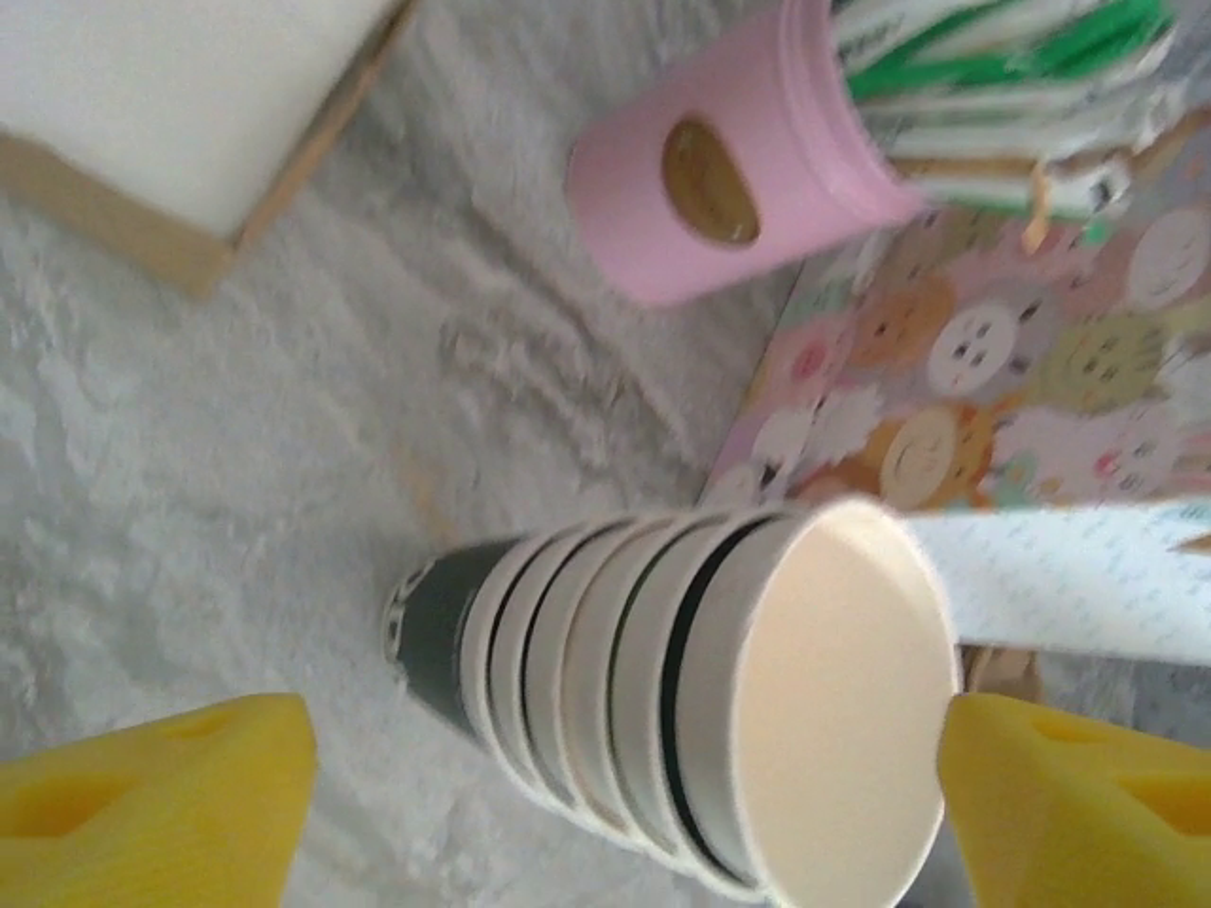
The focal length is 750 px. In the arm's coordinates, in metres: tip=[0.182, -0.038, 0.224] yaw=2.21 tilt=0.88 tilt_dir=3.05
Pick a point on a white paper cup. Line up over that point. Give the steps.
White paper cup: pixel (859, 704)
Where the gripper would land: (243, 631)
Offset right in the image ≈ 0.098 m
Offset up in the image ≈ -0.011 m
Image right, in the arm's axes = (cos(yaw), sin(yaw)) = (cos(2.21), sin(2.21)) = (-0.597, 0.803)
Image up, in the arm's axes = (-sin(yaw), cos(yaw)) = (-0.803, -0.597)
Move = offset right × image right + offset up × image up = 0.098 × (-0.597, 0.803) + (-0.011) × (-0.803, -0.597) = (-0.050, 0.085) m
Target = tip + move = (0.182, -0.038) + (-0.050, 0.085) = (0.132, 0.047) m
Length of the move = √((-0.050)² + 0.085²) = 0.099 m
Lined up to begin with (within 0.02 m)? 0.099 ≥ 0.02, so no
